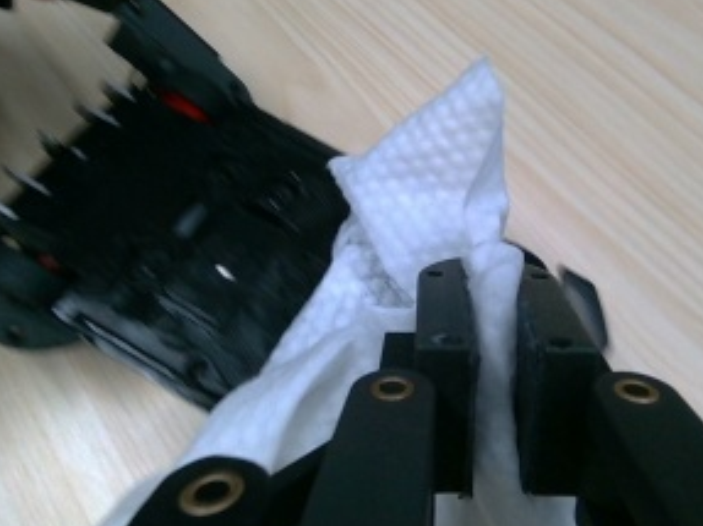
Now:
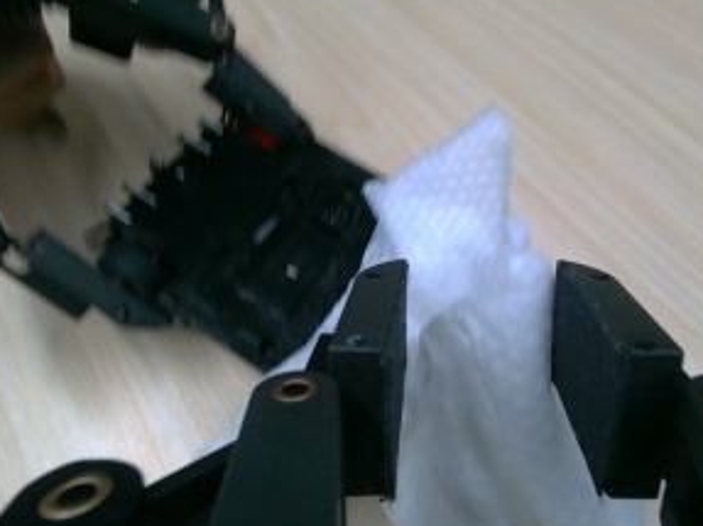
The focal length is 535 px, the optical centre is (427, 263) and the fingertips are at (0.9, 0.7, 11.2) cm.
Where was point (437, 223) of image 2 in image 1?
[422, 212]
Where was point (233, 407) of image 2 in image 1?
[172, 437]
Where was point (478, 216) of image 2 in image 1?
[471, 202]
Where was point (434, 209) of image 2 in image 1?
[418, 194]
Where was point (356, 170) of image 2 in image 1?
[305, 141]
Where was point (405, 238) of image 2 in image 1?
[384, 232]
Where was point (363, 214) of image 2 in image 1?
[314, 197]
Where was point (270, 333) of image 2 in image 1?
[201, 351]
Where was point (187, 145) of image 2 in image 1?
[91, 115]
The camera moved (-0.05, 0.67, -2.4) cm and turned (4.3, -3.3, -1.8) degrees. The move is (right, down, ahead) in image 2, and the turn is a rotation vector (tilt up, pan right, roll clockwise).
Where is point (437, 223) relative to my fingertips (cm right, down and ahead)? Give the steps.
In image 1: (422, 212)
Lens distortion: small
Without the rotation = (422, 212) rotated by (-4.3, 3.3, 1.8) degrees = (454, 253)
Parallax in y = 253 - 223 = 30 px
Pixels from centre = 253 - 263 = -10 px
Depth = (focal length · move down - pixels from centre · move ahead) / parallax = (535 · 0.67 - (-10) · (-2.4)) / 30 = (358.45 - 24) / 30 = 334.45 / 30 = 11.1 cm
Right of the camera = (x - centre x) · depth / focal length = (437 - 427) · 11.1 / 535 = 0.2 cm
Down from the camera = (y - centre y) · depth / focal length = (223 - 263) · 11.1 / 535 = -0.8 cm
Offset = (right, down, depth) - fingertips = (0.2, -0.8, 11.1) - (0.9, 0.7, 11.2) = (-0.7, -1.5, -0.1) cm
Would the fingertips close on that exact spot? maybe
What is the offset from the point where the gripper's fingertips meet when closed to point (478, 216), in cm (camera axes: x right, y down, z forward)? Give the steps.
In image 1: (471, 202)
Lens distortion: small
Without the rotation = (471, 202) rotated by (-4.3, 3.3, 1.8) degrees = (503, 244)
Parallax in y = 244 - 216 = 28 px
Pixels from centre = 244 - 263 = -19 px
Depth = (focal length · move down - pixels from centre · move ahead) / parallax = (535 · 0.67 - (-19) · (-2.4)) / 28 = (358.45 - 45.6) / 28 = 312.85 / 28 = 11.2 cm
Right of the camera = (x - centre x) · depth / focal length = (478 - 427) · 11.2 / 535 = 1.1 cm
Down from the camera = (y - centre y) · depth / focal length = (216 - 263) · 11.2 / 535 = -1.0 cm
Offset = (right, down, depth) - fingertips = (1.1, -1.0, 11.2) - (0.9, 0.7, 11.2) = (0.2, -1.7, 0.0) cm
Would the fingertips close on that exact spot? maybe
